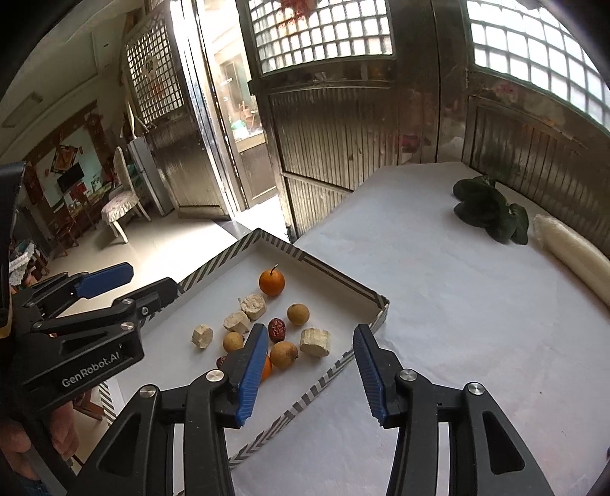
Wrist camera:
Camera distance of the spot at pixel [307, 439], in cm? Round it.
17
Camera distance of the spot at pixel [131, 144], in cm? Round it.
161
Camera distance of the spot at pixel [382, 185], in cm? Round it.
46
